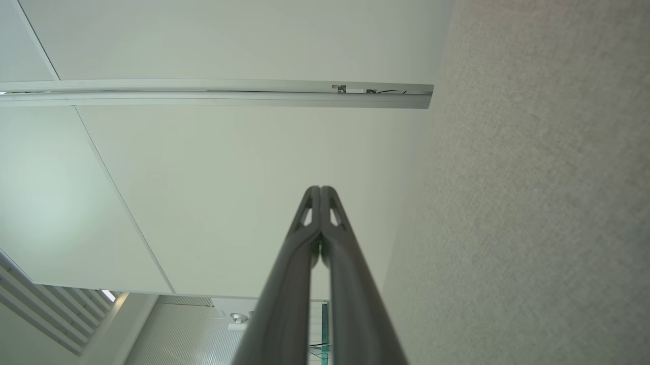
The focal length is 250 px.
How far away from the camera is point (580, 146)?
0.440ft

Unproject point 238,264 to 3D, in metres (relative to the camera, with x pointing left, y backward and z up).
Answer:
(0.372, -1.080, -0.376)

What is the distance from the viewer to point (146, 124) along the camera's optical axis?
711 mm

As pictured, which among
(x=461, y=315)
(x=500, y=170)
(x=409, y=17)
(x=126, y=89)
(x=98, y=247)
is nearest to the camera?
(x=500, y=170)

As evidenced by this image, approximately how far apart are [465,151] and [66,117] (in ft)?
3.329

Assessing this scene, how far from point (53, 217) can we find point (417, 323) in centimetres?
132.5

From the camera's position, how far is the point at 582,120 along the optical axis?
13.4 cm

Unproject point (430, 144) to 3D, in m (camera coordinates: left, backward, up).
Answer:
(-0.151, -0.356, 0.048)

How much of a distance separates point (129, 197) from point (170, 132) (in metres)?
0.354

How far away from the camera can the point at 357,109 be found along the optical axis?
0.672m

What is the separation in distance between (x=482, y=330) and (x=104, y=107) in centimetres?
95.1

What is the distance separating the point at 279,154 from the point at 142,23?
0.454 m

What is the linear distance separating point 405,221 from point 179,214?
831 mm

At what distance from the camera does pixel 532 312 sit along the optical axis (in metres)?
0.162

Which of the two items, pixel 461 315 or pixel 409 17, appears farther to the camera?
pixel 409 17

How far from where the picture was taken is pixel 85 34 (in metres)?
0.580

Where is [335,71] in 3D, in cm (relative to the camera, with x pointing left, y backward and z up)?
(-2.9, -62.1, 26.6)

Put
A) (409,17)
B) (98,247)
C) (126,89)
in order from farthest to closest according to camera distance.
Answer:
(98,247) → (126,89) → (409,17)

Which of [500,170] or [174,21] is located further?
[174,21]

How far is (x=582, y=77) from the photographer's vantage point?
0.133 m

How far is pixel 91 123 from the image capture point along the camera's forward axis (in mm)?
711

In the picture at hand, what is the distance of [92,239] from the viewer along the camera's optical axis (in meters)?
0.993

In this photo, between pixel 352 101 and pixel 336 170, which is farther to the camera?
pixel 336 170
